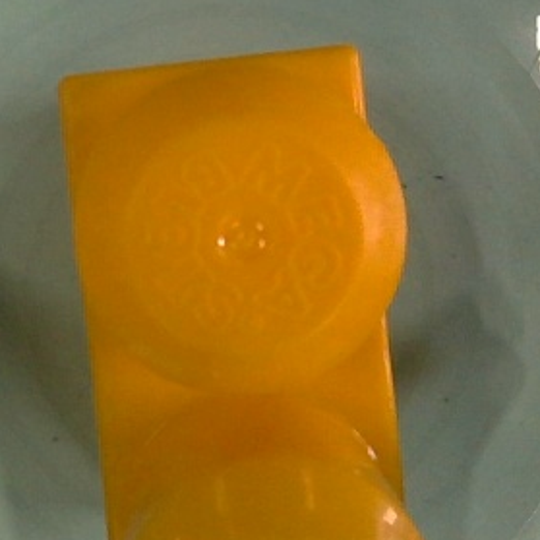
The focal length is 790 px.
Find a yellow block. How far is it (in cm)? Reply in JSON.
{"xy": [239, 306], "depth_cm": 7.0}
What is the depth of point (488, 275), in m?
0.12
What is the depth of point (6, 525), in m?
0.12
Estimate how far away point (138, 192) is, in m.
0.07
